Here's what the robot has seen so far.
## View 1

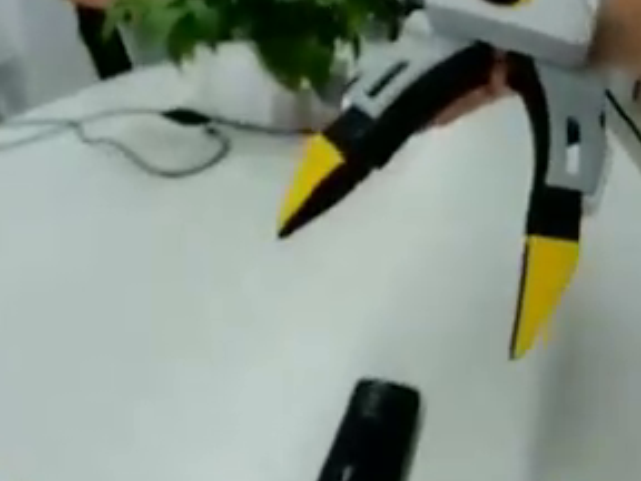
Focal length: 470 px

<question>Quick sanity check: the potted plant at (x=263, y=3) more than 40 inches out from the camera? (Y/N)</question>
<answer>N</answer>
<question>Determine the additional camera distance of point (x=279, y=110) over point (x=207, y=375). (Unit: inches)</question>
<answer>The depth gap between point (x=207, y=375) and the farther point (x=279, y=110) is 14.6 inches.</answer>
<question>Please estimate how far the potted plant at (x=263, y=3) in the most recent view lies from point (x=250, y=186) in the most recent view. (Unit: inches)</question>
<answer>The real-world distance between the potted plant at (x=263, y=3) in the most recent view and point (x=250, y=186) in the most recent view is approximately 9.2 inches.</answer>
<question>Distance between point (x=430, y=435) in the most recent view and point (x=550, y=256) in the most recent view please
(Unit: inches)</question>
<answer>Point (x=430, y=435) in the most recent view and point (x=550, y=256) in the most recent view are 4.8 inches apart.</answer>
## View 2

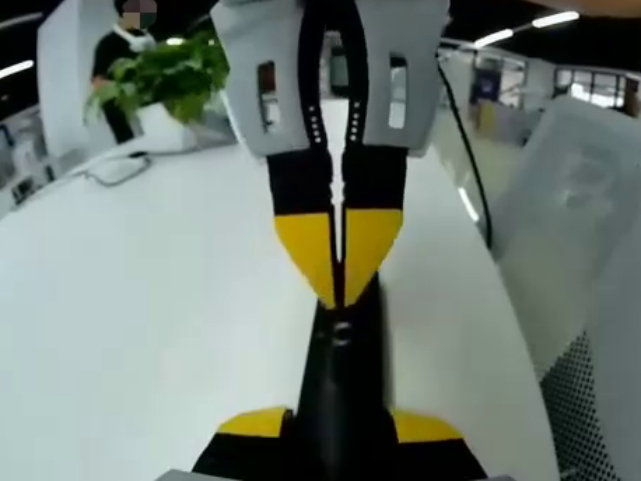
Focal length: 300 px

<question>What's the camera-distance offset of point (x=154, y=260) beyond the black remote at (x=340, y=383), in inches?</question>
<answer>The front-to-back separation from the black remote at (x=340, y=383) back to point (x=154, y=260) is 4.8 inches.</answer>
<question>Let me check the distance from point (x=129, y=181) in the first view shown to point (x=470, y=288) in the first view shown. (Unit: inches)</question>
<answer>Between point (x=129, y=181) in the first view shown and point (x=470, y=288) in the first view shown, the distance is 15.6 inches.</answer>
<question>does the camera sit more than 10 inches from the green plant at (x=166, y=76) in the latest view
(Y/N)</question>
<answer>Y</answer>
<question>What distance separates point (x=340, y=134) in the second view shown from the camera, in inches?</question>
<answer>Point (x=340, y=134) in the second view shown is at a depth of 24.2 inches.</answer>
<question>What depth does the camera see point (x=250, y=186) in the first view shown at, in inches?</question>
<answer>The camera is separated from point (x=250, y=186) in the first view shown by 19.8 inches.</answer>
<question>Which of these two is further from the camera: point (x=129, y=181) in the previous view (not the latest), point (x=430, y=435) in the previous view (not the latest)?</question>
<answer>Of the pair point (x=129, y=181) in the previous view (not the latest) and point (x=430, y=435) in the previous view (not the latest), the one farther out is point (x=129, y=181) in the previous view (not the latest).</answer>
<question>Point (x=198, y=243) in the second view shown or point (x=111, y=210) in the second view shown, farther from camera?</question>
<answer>Of the pair point (x=198, y=243) in the second view shown and point (x=111, y=210) in the second view shown, the one farther out is point (x=111, y=210) in the second view shown.</answer>
